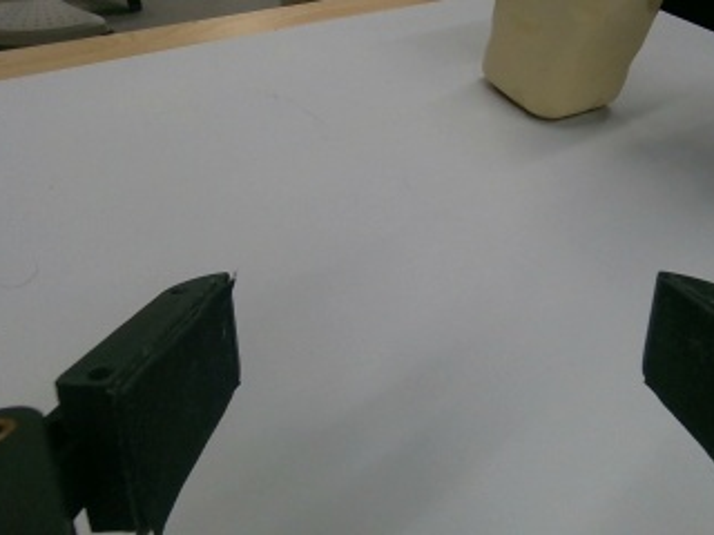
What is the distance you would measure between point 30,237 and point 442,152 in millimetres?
219

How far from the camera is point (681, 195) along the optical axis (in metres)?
0.27

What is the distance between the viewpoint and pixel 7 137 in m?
0.29

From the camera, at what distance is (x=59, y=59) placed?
389 millimetres

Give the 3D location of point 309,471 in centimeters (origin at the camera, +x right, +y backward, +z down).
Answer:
(-1.6, -16.3, 6.8)

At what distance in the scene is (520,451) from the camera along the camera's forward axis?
16.8cm

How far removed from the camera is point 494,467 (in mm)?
165

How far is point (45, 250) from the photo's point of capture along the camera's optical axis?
22.9cm

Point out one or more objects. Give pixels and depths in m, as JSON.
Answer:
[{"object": "cup", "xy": [558, 56], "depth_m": 0.284}]

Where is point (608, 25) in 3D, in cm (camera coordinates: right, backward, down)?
(14.9, -27.5, -14.3)

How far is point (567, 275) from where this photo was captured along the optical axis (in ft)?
0.74

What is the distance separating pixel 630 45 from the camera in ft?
0.97

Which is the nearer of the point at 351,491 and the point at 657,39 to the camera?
the point at 351,491

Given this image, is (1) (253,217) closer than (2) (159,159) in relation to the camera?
Yes

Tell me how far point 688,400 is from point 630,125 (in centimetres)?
30.5

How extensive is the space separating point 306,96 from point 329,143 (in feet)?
0.19

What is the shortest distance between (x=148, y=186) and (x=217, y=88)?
108mm

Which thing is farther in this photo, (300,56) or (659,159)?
(300,56)
